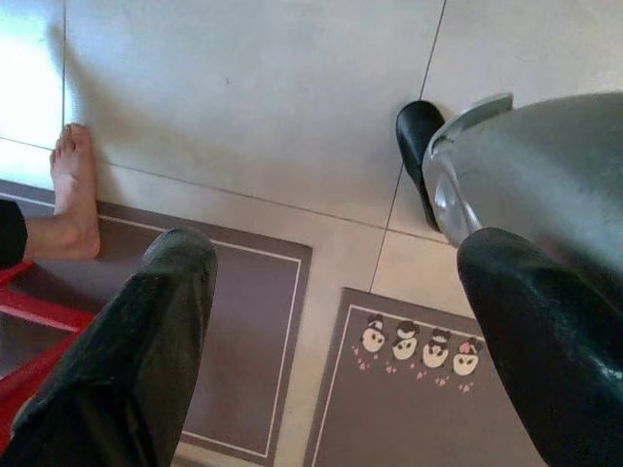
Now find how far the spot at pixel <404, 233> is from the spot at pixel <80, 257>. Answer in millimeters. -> approx. 532 mm
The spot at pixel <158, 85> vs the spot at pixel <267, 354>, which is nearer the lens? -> the spot at pixel <158, 85>
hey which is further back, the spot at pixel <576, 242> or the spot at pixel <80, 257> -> the spot at pixel <80, 257>
